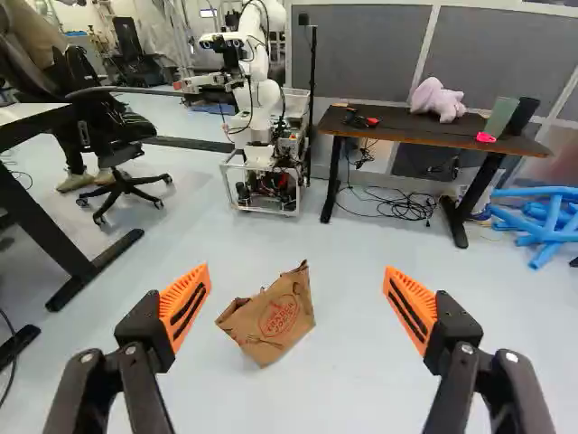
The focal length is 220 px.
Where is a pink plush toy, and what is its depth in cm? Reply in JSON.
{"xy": [430, 97], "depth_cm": 123.5}
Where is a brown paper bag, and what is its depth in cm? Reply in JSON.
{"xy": [265, 323], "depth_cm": 79.2}
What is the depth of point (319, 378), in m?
0.84
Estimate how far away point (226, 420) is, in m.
0.74
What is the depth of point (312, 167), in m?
1.95
